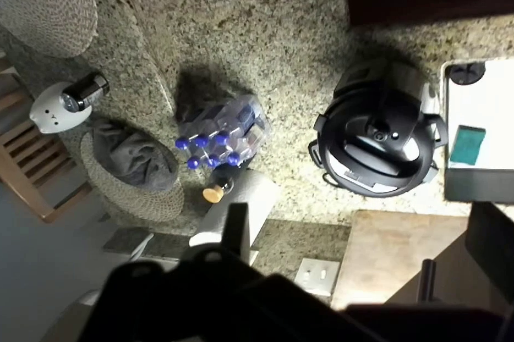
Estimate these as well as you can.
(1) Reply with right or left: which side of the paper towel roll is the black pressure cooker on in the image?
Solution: right
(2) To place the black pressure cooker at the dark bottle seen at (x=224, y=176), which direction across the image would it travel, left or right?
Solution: left
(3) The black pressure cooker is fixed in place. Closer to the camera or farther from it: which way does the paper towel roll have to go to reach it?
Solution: closer
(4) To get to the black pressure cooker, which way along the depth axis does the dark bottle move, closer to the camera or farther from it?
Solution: closer
